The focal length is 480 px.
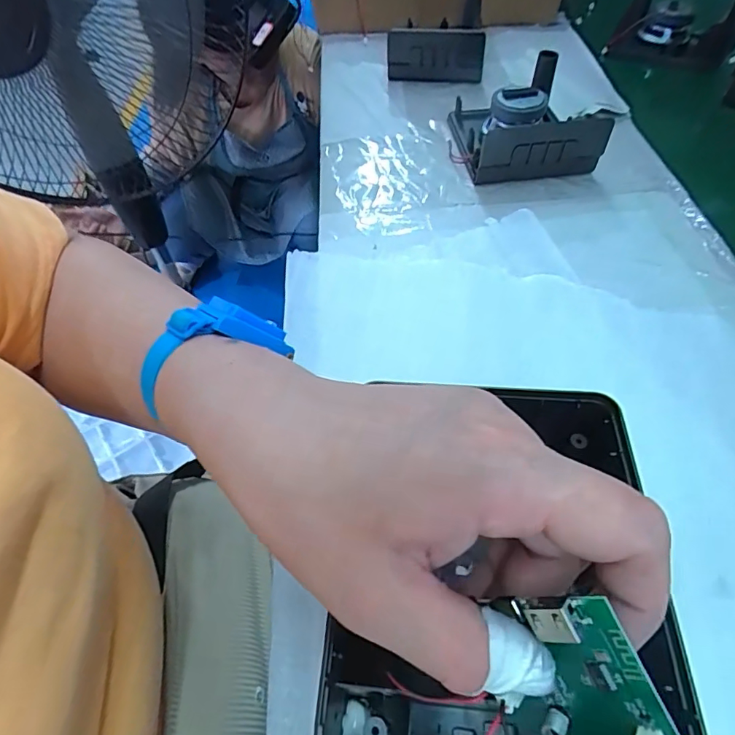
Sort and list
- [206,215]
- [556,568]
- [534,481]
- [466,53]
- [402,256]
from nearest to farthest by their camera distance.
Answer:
[534,481]
[556,568]
[402,256]
[466,53]
[206,215]

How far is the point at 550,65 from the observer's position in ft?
1.667

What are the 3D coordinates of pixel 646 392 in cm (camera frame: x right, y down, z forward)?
(18.8, 1.7, 32.5)

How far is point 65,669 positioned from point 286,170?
1130 mm

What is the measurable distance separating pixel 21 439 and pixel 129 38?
3.011 ft

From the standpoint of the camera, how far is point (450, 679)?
5.23 inches

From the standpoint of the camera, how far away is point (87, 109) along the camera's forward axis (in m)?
0.554

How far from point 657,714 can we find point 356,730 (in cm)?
12.7

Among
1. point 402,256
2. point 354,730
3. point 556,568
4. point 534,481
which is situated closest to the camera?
point 534,481

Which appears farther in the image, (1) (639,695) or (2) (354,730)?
(2) (354,730)

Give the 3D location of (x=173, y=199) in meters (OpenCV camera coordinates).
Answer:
(-0.444, -0.384, 1.104)

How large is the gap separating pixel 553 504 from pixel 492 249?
0.318m

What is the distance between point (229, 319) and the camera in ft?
0.645

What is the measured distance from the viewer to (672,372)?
0.331m

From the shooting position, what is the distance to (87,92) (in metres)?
0.549

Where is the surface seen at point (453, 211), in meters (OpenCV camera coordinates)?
(0.081, -0.147, 0.453)

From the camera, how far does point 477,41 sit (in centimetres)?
55.0

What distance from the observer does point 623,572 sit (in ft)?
0.414

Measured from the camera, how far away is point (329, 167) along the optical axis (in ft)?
1.666

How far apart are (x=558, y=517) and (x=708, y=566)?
19.3 cm

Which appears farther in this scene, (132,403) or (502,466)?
(132,403)

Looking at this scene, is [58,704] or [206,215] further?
[206,215]

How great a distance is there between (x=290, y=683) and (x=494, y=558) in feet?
0.399
